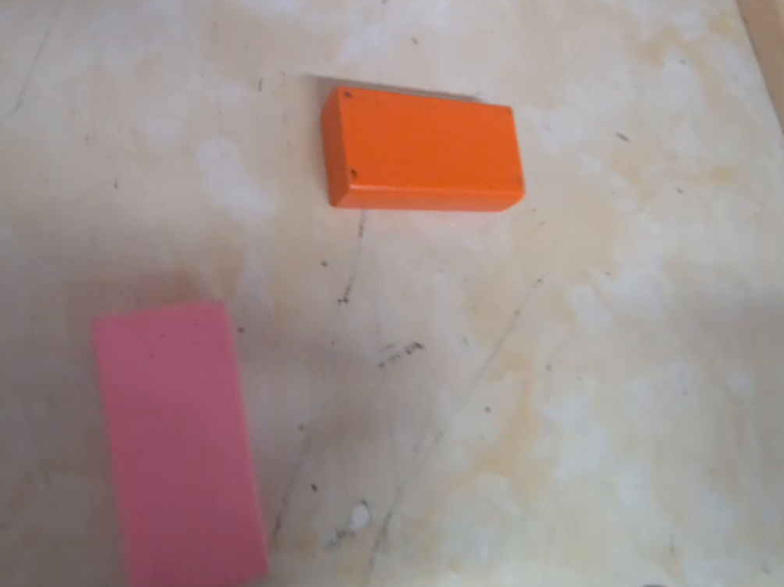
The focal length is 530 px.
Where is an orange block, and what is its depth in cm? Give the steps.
Position in the image: (417, 153)
Edges: (421, 208), (424, 96)
Size in the image = sqrt((424 - 421)**2 + (208 - 96)**2) = 112 px
Actual size ~ 3.1 cm
Distance from the camera = focal length * actual size / size in the image = 530 * 3.1 / 112 = 14.7 cm
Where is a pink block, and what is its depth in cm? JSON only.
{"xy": [167, 355], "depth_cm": 11.9}
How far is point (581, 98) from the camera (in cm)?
20.4
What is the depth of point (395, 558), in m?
0.147
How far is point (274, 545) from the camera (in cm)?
13.5
